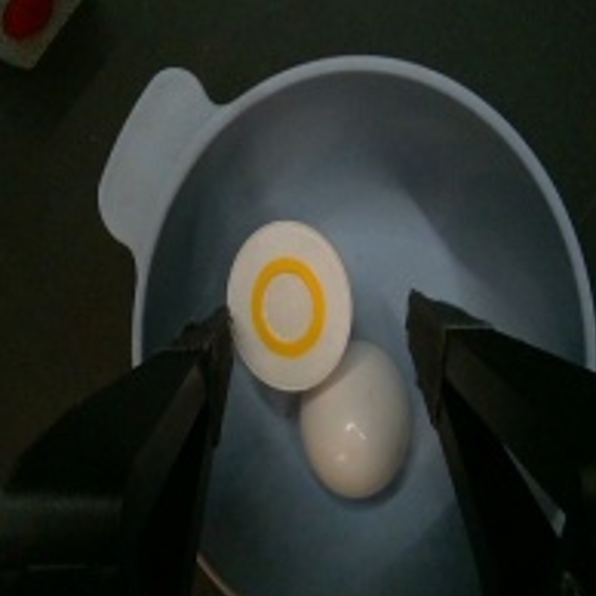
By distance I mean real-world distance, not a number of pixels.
point [59, 124] to point [50, 517] dist ... 0.147 meters.
which nearer point [69, 554] vs point [29, 360] ... Point [69, 554].
distance from camera to point [155, 121] ... 0.178 meters.
farther item, point [72, 588] vs point [59, 124] ... Point [59, 124].
